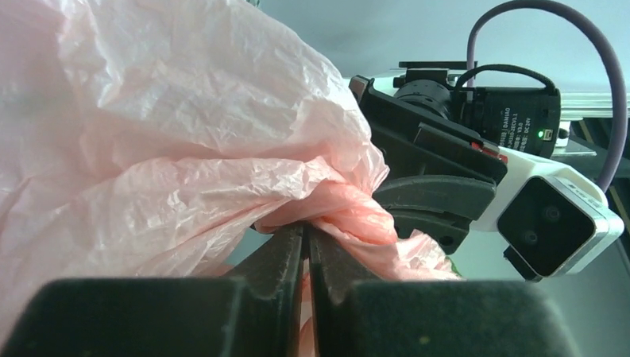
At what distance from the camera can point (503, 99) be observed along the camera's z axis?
236 mm

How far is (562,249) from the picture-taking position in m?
0.18

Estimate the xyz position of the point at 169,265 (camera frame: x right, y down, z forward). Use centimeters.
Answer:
(-4.3, 2.5, 10.0)

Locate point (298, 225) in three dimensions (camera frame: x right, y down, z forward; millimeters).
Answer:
(-6, 17, 122)

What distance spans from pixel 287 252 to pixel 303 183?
24 millimetres

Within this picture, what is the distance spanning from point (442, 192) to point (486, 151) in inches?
1.27

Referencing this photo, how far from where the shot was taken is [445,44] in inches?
26.57

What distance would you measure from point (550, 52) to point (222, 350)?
839 mm

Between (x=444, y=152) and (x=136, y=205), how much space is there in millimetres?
145

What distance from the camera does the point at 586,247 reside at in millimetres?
170

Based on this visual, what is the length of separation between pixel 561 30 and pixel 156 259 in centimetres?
79.5

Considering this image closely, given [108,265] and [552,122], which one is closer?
[108,265]

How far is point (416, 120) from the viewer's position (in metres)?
0.18

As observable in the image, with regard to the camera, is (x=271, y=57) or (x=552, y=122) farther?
(x=552, y=122)

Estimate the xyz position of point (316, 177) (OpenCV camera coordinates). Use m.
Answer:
(0.000, 0.000, 0.111)

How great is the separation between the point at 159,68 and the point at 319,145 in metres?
0.06

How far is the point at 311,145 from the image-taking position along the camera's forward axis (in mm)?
114

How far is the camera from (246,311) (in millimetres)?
35

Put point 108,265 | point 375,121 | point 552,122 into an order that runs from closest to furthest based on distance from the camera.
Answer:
1. point 108,265
2. point 375,121
3. point 552,122

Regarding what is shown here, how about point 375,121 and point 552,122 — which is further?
point 552,122

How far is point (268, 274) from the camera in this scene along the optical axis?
0.260ft

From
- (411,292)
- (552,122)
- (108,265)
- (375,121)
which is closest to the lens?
(411,292)

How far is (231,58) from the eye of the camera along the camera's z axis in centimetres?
11.1
